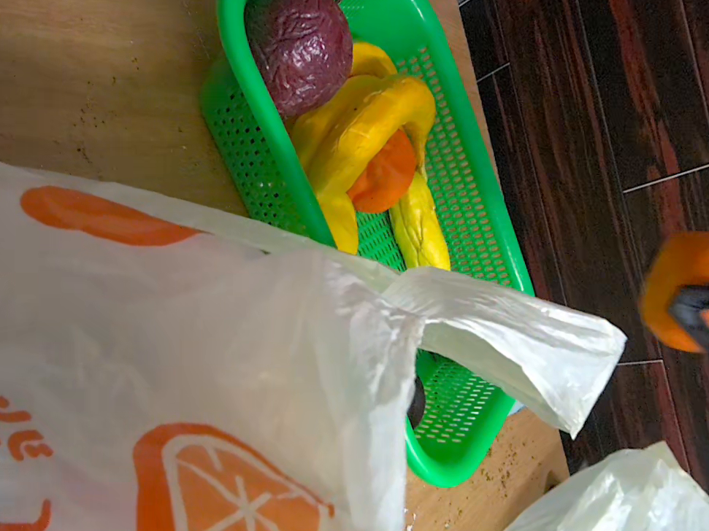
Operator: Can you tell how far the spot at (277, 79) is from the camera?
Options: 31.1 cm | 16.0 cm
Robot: 31.1 cm
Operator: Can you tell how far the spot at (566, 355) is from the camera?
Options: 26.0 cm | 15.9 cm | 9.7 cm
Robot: 15.9 cm
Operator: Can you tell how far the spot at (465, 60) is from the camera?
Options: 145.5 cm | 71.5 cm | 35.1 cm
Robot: 71.5 cm
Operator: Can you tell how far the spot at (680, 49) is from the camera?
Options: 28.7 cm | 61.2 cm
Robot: 61.2 cm
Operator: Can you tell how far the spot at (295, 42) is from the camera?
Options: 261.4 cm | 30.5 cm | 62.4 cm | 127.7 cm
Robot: 30.5 cm
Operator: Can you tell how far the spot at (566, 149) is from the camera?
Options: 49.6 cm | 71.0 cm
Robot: 71.0 cm
